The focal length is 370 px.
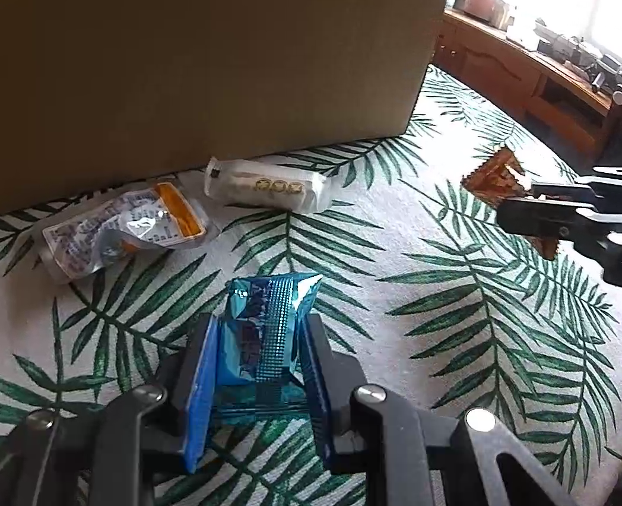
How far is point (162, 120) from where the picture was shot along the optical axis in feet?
0.529

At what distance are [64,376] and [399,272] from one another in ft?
0.505

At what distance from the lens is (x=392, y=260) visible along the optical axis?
180 millimetres

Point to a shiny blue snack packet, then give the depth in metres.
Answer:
(265, 335), 0.110 metres

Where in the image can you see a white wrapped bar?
(268,187)

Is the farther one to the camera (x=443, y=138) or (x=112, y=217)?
(x=443, y=138)

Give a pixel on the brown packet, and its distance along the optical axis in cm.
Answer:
[494,175], 17.6 cm

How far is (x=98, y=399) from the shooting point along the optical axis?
0.350 feet

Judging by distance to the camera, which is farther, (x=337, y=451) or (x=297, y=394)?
(x=297, y=394)

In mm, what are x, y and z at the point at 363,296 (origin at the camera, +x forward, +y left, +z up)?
(162, -24, -20)

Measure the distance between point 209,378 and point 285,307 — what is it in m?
0.035

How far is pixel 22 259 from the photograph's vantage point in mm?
133

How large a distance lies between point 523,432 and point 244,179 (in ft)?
0.594

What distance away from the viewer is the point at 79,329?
0.122 m

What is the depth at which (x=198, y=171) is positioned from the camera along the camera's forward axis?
19.7 centimetres

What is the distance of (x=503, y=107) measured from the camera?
1.119m

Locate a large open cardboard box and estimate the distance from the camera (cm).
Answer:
(170, 74), 14.4 cm

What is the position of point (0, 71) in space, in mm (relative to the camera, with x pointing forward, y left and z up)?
(95, 126, 74)

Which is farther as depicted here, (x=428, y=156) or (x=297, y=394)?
(x=428, y=156)

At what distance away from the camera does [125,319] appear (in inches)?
5.14

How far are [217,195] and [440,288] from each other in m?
0.120
